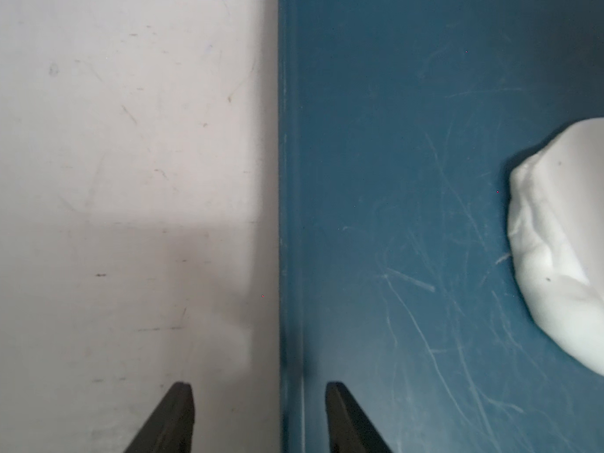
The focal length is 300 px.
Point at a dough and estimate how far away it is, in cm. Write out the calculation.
Pixel: (598, 204)
Opposite edges: (597, 118), (597, 372)
Size in the image = 372 - 118 = 254 px
Actual size ≈ 9.6 cm
Distance from the camera = focal length * actual size / size in the image = 300 * 9.6 / 254 = 11.3 cm
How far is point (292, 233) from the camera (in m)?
0.111
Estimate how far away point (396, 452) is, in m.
0.107
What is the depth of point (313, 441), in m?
0.105
